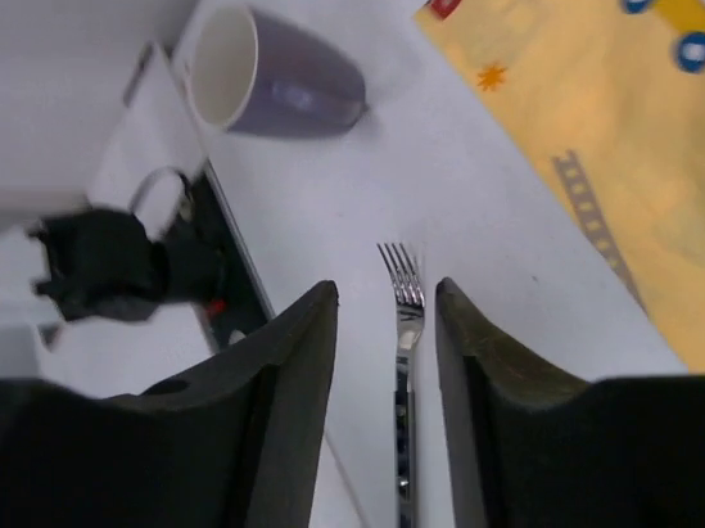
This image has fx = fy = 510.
pointing line of jaws within 4.4 centimeters of the purple mug @ (260, 71)
Answer yes or no.

no

Is the tool tip left of the fork @ (410, 303)? Answer yes or no.

yes

